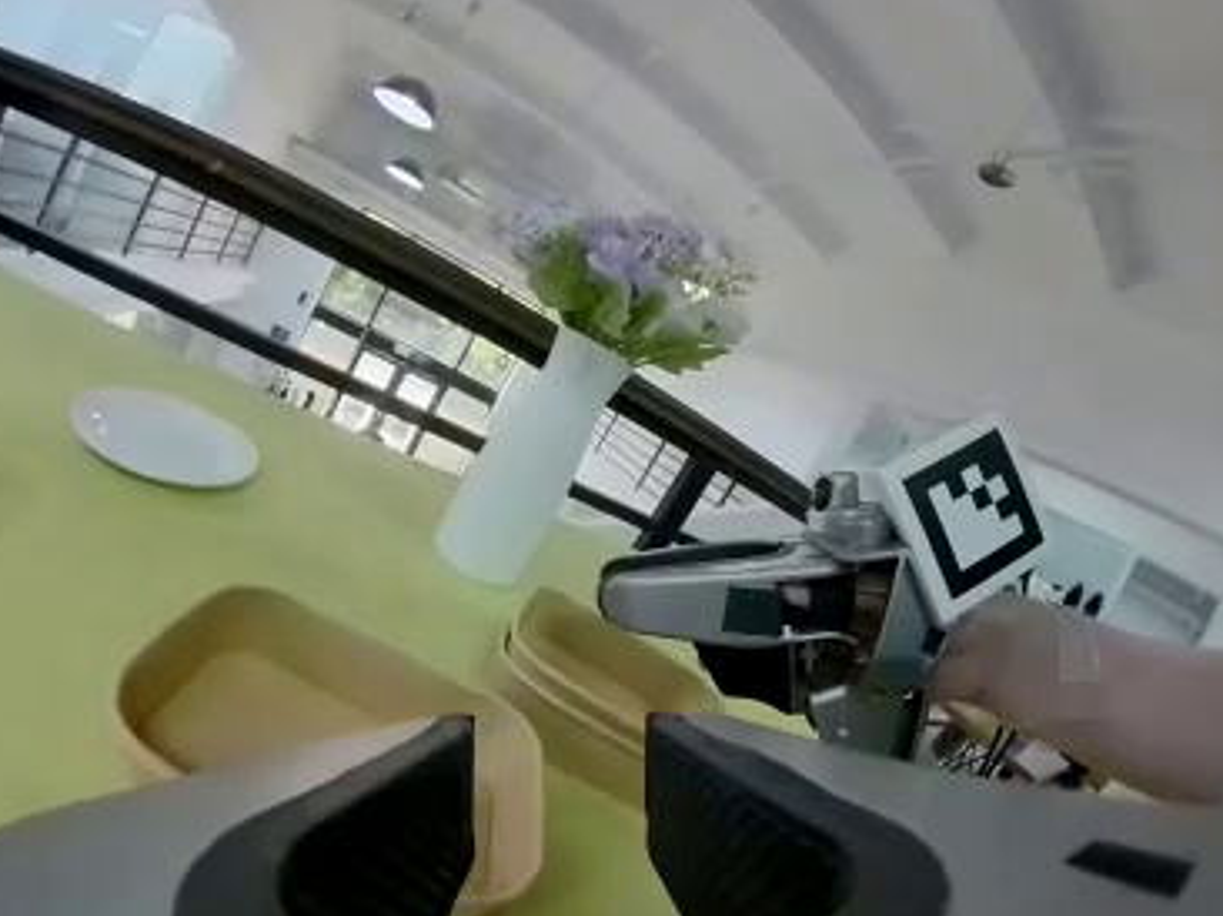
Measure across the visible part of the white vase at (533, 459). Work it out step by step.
True size ~ 8.0 cm
Endpoints: (490, 437), (570, 479)
Apparent size = sqrt((570 - 490)**2 + (479 - 437)**2) = 90 px
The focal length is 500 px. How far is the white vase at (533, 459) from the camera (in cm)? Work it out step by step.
Depth = focal length * true size / apparent size = 500 * 8.0 / 90 = 44.4 cm
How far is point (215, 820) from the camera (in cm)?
5.5
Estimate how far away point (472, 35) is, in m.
3.44
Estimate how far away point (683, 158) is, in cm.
417.8
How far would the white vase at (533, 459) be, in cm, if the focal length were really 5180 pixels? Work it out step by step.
Depth = focal length * true size / apparent size = 5180 * 8.0 / 90 = 460.4 cm
